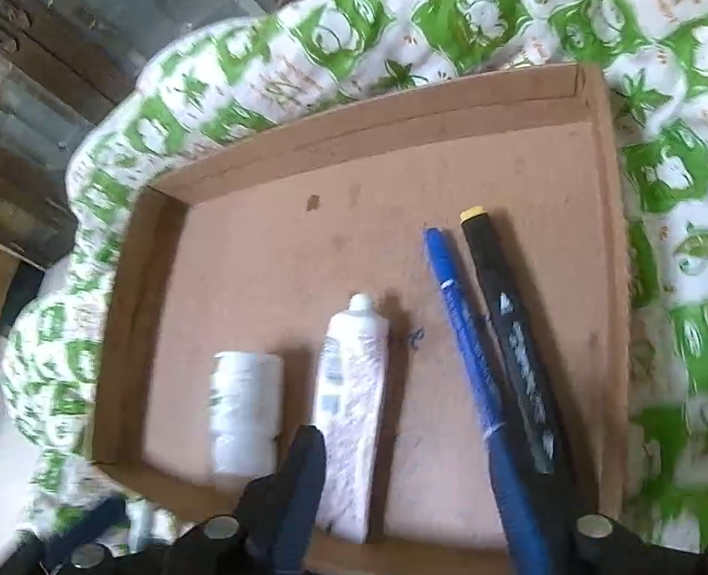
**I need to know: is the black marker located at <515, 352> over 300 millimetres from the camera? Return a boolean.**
false

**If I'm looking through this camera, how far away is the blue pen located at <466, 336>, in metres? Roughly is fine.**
0.18

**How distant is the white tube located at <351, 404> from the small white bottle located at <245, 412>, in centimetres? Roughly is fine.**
5

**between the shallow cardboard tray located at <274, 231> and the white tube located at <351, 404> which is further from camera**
shallow cardboard tray

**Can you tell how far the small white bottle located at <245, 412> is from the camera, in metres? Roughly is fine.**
0.20

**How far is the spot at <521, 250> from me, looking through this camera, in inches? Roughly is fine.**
7

